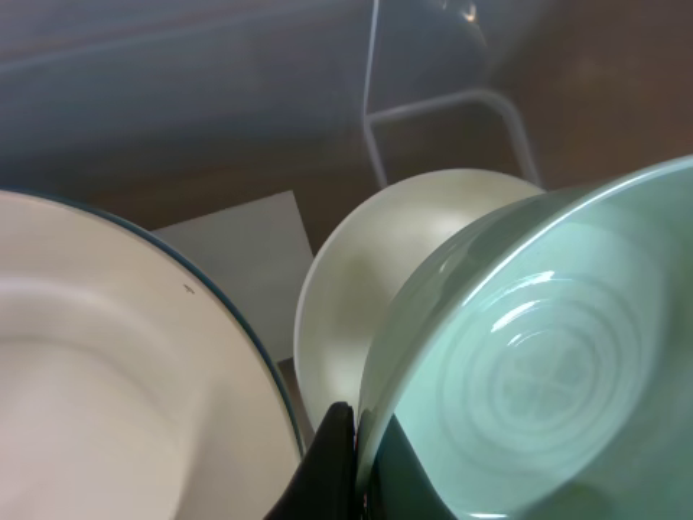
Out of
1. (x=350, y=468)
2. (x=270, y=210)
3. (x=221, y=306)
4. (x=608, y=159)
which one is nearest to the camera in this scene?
(x=350, y=468)

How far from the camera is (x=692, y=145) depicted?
243 mm

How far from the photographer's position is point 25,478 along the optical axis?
0.577ft

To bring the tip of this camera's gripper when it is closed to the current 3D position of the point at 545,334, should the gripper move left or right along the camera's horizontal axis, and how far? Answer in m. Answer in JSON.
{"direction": "right", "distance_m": 0.049}

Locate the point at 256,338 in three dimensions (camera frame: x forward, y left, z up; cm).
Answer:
(14.3, 2.7, -2.4)

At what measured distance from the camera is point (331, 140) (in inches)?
8.82

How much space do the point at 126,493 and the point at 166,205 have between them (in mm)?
118

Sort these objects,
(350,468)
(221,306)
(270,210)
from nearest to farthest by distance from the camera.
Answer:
1. (350,468)
2. (221,306)
3. (270,210)

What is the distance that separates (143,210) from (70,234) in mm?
70

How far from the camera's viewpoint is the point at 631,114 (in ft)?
0.792

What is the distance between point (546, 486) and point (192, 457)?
12.5cm

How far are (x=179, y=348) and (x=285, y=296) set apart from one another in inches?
2.24

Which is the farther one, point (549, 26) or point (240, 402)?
point (549, 26)

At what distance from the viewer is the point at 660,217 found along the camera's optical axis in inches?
4.39

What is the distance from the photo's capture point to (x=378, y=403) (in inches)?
3.23

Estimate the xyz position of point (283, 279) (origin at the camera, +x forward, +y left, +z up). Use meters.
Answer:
(0.215, 0.028, -0.009)

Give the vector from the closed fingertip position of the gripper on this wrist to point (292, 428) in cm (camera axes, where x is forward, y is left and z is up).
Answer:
(4.5, 1.9, -1.6)

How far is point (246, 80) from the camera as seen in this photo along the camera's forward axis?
22.4 centimetres

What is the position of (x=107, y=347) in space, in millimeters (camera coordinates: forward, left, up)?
(178, 89, -33)

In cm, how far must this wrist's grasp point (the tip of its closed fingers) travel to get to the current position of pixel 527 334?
5.3

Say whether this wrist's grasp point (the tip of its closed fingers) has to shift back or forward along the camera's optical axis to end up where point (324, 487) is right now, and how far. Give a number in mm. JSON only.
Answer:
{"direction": "back", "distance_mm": 33}

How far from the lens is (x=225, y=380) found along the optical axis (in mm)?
160

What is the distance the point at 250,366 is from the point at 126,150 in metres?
0.129

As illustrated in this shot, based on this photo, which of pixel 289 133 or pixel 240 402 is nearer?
pixel 240 402

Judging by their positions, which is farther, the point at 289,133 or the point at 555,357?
the point at 289,133

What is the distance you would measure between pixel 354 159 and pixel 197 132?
0.242 feet

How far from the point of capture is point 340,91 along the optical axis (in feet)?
0.745
